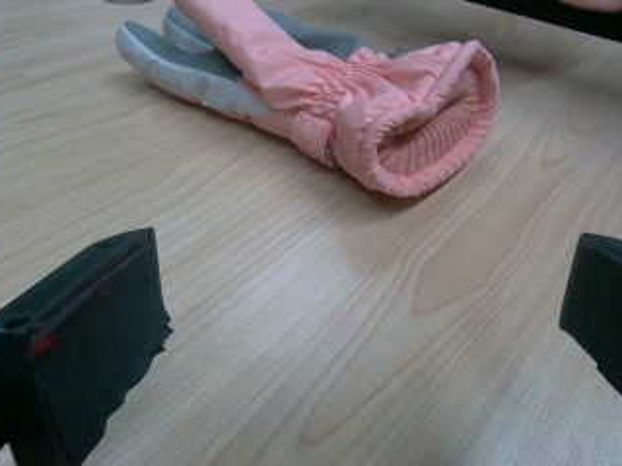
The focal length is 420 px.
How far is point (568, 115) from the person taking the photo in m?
0.256

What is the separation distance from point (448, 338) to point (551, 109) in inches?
7.77

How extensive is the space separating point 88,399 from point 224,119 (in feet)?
0.632

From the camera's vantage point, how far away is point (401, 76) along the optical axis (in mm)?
185

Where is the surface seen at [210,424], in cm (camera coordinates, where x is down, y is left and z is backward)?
(5.3, 2.8, -11.7)

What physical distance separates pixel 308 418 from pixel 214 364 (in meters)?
0.033

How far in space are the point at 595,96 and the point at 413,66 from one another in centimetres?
17.7

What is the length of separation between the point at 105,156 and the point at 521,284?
7.68 inches

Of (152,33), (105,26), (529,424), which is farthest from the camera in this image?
(105,26)

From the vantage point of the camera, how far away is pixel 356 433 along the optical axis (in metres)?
0.116

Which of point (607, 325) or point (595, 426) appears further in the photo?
point (595, 426)

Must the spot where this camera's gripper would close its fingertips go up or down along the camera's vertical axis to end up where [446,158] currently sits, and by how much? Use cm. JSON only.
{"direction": "up", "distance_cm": 4.2}

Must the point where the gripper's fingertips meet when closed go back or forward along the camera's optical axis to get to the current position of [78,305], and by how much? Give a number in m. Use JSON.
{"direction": "back", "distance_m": 0.047}

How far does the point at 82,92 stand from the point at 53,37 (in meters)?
0.100

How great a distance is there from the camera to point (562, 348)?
5.40 inches

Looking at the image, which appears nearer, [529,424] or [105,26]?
[529,424]

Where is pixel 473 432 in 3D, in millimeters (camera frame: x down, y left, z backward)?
(56, -46, -117)

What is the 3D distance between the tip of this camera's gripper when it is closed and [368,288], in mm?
44

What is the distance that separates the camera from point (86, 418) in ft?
0.217

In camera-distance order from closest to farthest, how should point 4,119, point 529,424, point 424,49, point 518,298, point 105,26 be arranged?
point 529,424 < point 518,298 < point 424,49 < point 4,119 < point 105,26

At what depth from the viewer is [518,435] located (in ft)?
0.382

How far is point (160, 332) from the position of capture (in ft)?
0.293

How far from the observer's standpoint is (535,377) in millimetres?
129

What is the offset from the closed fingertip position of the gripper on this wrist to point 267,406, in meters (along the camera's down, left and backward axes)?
(0.043, 0.026, -0.009)

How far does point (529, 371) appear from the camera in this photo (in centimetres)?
13.1

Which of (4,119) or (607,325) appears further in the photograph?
(4,119)

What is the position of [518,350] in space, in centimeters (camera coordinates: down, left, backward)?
(3.9, -6.8, -13.6)
